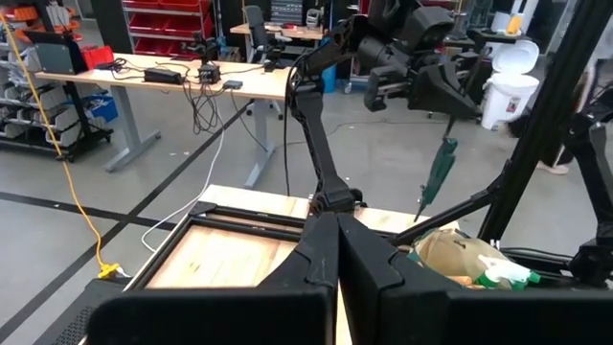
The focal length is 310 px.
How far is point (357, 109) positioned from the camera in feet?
13.228

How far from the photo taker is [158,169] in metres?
2.657

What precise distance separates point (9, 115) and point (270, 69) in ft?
7.009

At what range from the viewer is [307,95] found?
732 millimetres

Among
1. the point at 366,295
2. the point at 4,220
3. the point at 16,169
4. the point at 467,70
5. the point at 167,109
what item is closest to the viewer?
the point at 366,295

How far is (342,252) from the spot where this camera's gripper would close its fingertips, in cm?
2.3

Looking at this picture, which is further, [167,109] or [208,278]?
[167,109]

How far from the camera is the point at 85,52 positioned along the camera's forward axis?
220.6 centimetres

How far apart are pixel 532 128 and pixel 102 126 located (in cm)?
345.8

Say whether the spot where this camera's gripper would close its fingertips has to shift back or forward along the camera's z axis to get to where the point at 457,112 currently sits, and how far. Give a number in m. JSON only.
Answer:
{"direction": "forward", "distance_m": 0.271}

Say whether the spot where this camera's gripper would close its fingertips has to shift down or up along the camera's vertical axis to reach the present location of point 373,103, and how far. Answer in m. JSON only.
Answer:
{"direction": "up", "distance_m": 0.111}

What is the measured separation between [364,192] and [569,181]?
1.927 meters

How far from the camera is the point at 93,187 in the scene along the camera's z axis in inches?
94.15

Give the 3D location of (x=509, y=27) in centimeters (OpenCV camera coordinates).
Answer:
(227.4, -168.2, 348.7)

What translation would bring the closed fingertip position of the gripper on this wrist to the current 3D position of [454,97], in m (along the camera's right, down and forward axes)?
(0.166, -0.114, 0.265)

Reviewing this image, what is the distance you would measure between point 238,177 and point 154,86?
2.968 ft

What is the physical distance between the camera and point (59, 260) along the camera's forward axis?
177.3cm

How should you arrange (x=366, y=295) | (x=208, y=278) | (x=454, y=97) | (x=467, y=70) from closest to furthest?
(x=366, y=295)
(x=454, y=97)
(x=467, y=70)
(x=208, y=278)

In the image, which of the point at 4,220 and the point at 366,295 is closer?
the point at 366,295

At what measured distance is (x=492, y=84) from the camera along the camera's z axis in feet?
11.231

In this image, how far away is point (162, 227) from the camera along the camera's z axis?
2.046m

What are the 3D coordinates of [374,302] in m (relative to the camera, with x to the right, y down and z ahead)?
(0.013, 0.026, 0.063)

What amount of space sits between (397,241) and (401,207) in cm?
169.0

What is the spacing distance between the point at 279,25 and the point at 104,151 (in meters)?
3.145

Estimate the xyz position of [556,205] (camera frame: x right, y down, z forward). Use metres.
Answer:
(1.972, 0.242, 2.448)

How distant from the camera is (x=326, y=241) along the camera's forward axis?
0.266 feet

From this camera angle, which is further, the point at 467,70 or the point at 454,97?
the point at 467,70
